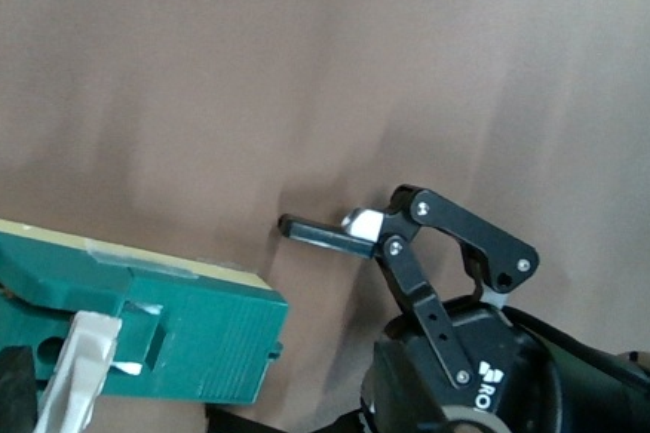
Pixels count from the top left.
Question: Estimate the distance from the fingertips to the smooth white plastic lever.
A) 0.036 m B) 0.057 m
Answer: A)

